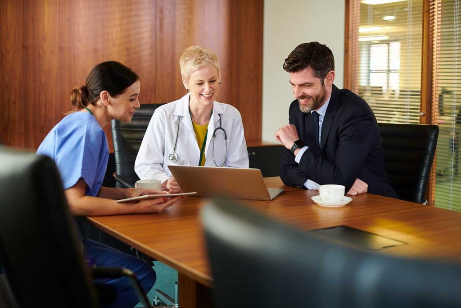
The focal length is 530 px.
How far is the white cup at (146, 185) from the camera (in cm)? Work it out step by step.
Endpoints: (135, 183), (161, 185)
True size ≈ 10.9 cm
Apparent size = sqrt((161 - 135)^2 + (185 - 183)^2) = 26 px
Depth = focal length * true size / apparent size = 530 * 10.9 / 26 = 222.2 cm
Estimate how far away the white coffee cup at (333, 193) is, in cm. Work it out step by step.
Endpoints: (319, 193), (344, 193)
True size ≈ 9.9 cm
Apparent size = 344 - 319 = 25 px
Depth = focal length * true size / apparent size = 530 * 9.9 / 25 = 209.9 cm
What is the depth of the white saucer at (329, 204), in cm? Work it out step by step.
Endpoints: (311, 199), (352, 200)
True size ≈ 15.8 cm
Apparent size = sqrt((352 - 311)^2 + (200 - 199)^2) = 41 px
Depth = focal length * true size / apparent size = 530 * 15.8 / 41 = 204.2 cm
